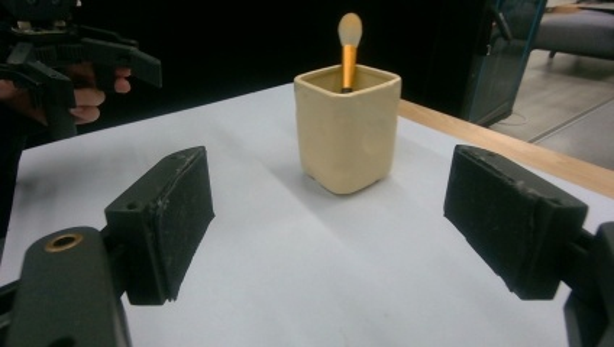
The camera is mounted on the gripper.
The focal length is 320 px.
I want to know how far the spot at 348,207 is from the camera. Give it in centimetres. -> 31.3 cm
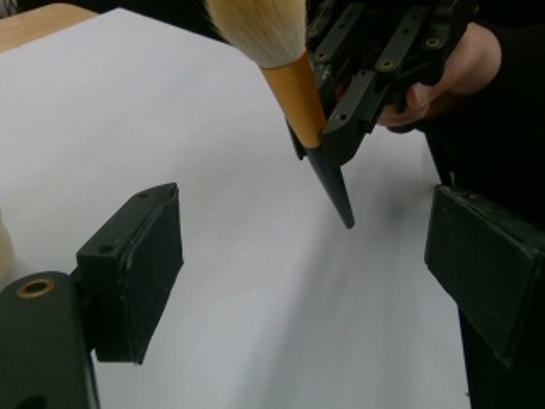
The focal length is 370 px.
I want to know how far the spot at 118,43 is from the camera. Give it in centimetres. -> 46.2 cm
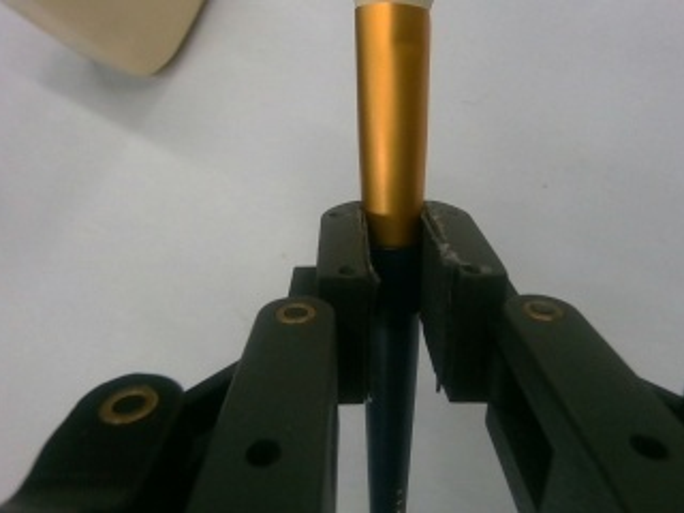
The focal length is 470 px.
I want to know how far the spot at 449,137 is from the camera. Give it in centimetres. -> 19.1 cm
